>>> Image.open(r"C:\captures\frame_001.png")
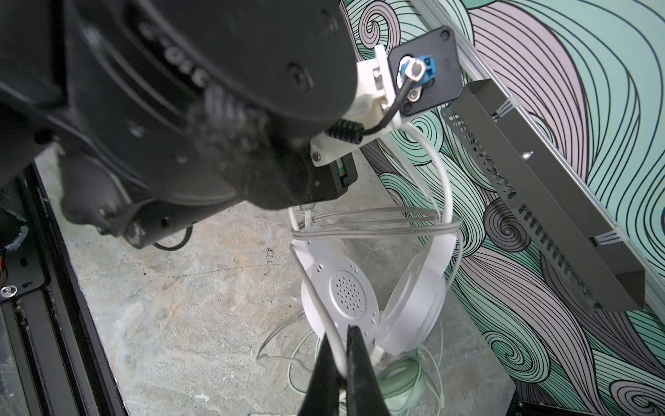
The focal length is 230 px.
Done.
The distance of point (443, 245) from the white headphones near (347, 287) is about 0.125 m.
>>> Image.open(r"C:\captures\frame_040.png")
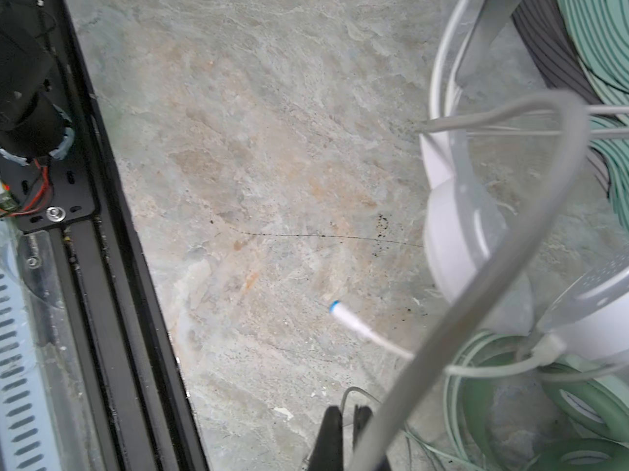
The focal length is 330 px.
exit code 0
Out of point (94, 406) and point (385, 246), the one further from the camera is point (385, 246).
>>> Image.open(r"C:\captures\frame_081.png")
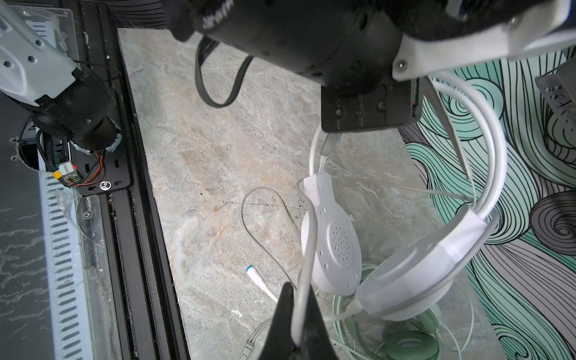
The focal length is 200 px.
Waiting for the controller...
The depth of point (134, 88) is 0.426 m.
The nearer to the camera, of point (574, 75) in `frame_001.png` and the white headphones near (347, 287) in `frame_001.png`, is the white headphones near (347, 287) in `frame_001.png`.
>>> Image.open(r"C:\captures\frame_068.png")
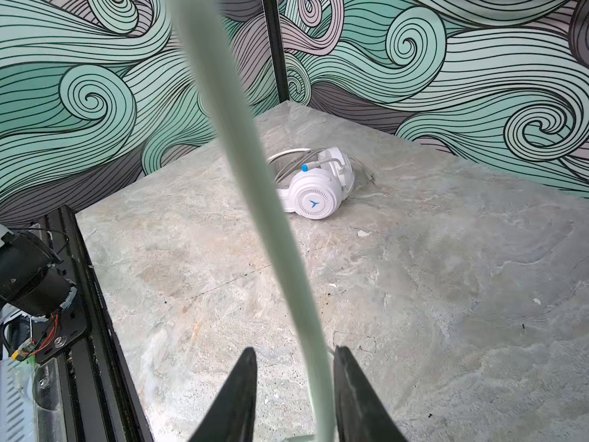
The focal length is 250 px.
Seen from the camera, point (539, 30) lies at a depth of 0.395 m.
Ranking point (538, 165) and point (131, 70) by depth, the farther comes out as point (131, 70).
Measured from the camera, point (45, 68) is 0.515 m away.
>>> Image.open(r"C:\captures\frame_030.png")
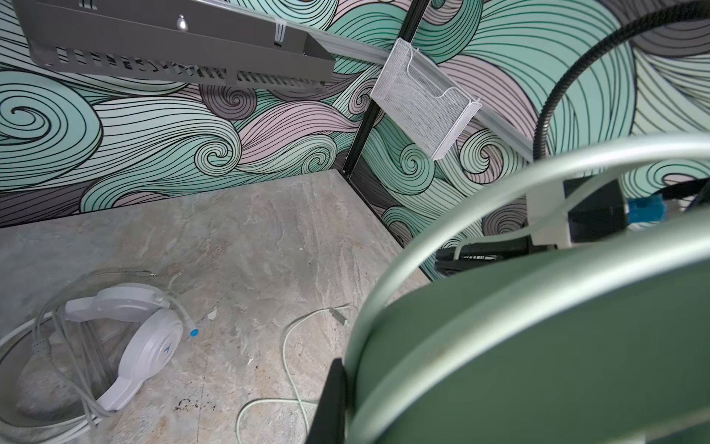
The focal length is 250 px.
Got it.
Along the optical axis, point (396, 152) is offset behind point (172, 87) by 0.353 m.
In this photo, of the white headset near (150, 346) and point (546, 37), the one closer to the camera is the white headset near (150, 346).
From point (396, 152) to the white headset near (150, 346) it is 0.765 m.
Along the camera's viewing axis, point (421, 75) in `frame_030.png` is 0.637 m out.
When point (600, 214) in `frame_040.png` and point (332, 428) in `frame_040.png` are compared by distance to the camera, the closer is point (332, 428) in `frame_040.png`.
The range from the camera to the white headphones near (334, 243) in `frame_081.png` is 0.232 m.
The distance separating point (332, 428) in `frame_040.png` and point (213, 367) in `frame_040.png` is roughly 0.322 m.
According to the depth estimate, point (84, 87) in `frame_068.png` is 0.568 m from the camera.
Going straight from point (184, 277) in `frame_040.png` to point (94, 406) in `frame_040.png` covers 0.139 m.
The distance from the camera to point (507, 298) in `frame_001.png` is 0.622 m.
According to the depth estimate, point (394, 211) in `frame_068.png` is 0.477 m from the camera.
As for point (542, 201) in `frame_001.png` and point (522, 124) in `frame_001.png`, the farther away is point (522, 124) in `frame_001.png`.
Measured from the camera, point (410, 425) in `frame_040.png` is 0.385 m away.
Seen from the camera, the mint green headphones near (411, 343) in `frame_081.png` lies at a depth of 0.411 m.
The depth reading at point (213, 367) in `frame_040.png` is 0.371 m.
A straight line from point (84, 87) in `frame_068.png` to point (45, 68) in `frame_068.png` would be 0.065 m long.
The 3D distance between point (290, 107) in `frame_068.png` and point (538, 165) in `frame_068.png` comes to 0.668 m.
